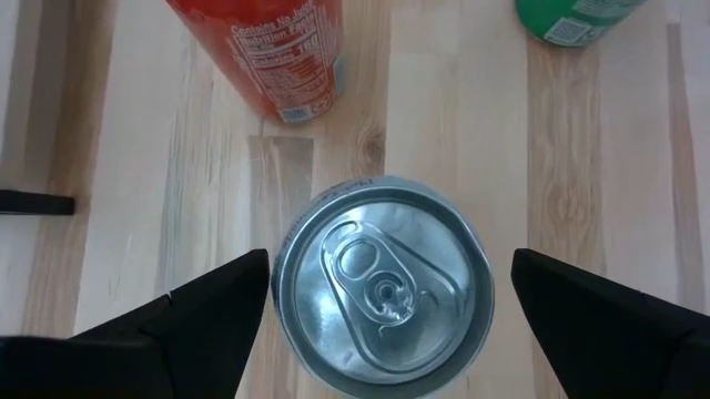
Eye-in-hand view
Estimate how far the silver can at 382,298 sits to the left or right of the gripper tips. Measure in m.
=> It's 0.004 m left.
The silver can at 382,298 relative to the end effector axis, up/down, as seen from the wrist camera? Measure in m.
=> Go 0.003 m down.
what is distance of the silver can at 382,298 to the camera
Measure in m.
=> The silver can at 382,298 sits about 0.099 m away.
